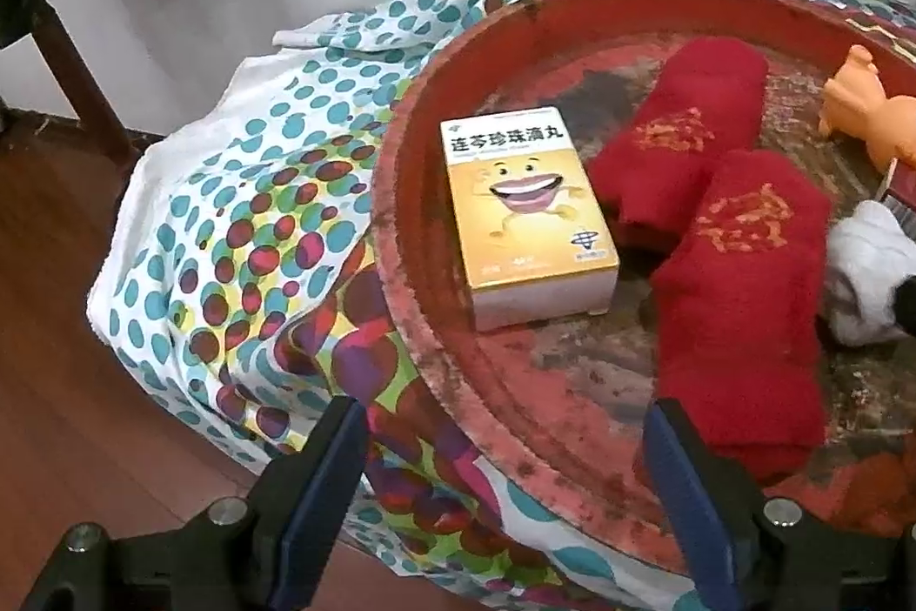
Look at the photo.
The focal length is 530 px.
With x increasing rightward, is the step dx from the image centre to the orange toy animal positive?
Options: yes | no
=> yes
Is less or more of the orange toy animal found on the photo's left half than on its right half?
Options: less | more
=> less
